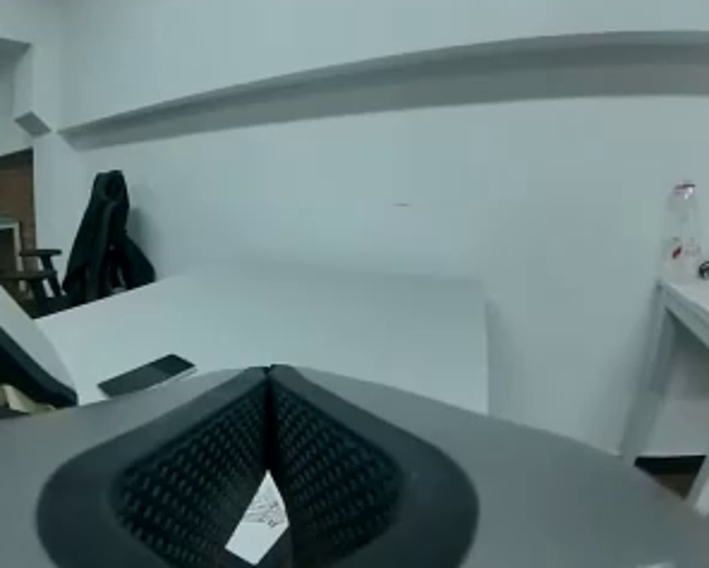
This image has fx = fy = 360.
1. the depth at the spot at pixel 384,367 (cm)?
about 67.4 centimeters
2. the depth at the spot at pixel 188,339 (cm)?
about 72.3 centimeters
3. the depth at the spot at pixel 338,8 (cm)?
about 98.1 centimeters
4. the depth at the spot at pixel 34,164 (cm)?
about 185.6 centimeters
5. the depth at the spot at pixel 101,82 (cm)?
about 145.5 centimeters
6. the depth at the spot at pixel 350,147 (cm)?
about 126.1 centimeters
